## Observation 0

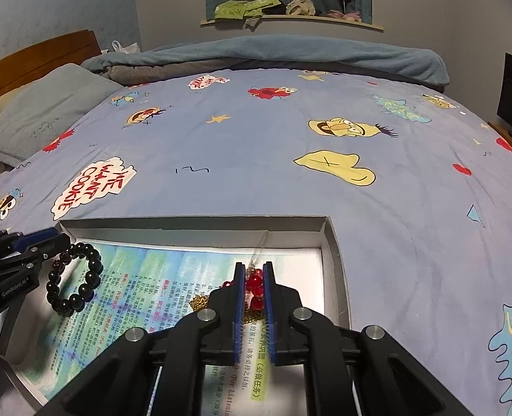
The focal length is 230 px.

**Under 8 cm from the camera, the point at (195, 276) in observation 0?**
No

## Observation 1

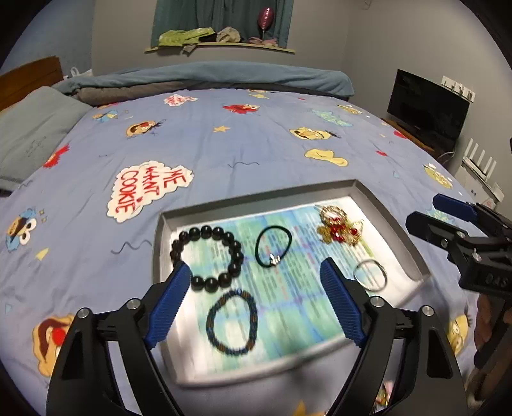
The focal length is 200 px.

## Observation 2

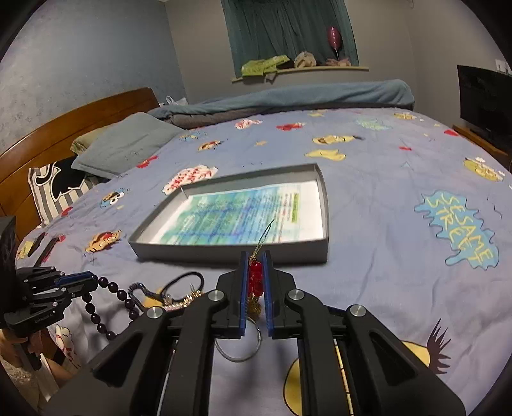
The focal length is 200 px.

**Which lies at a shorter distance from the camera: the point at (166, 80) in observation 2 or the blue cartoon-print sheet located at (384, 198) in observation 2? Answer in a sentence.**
Looking at the point at (166, 80) in observation 2 and the blue cartoon-print sheet located at (384, 198) in observation 2, the camera sits closer to the blue cartoon-print sheet located at (384, 198) in observation 2.

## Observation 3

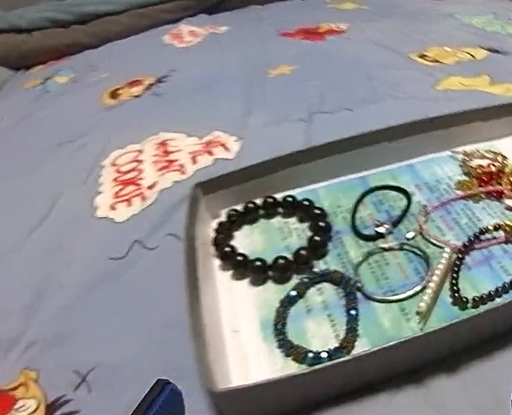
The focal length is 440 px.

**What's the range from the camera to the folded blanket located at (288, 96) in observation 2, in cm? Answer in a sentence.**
The folded blanket located at (288, 96) in observation 2 has a depth from the camera of 104.4 cm.

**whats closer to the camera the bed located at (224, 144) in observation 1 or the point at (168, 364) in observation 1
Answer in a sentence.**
Between the bed located at (224, 144) in observation 1 and the point at (168, 364) in observation 1, the lens is nearest to the point at (168, 364) in observation 1.

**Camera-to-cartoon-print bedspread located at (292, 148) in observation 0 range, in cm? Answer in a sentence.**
The range from the camera to the cartoon-print bedspread located at (292, 148) in observation 0 is 31.5 cm.

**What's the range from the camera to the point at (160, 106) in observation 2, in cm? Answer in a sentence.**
From the lens, the point at (160, 106) in observation 2 is about 163.8 cm away.

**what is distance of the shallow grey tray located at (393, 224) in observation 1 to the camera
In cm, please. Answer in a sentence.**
The estimated depth of the shallow grey tray located at (393, 224) in observation 1 from the camera is 22.6 cm.

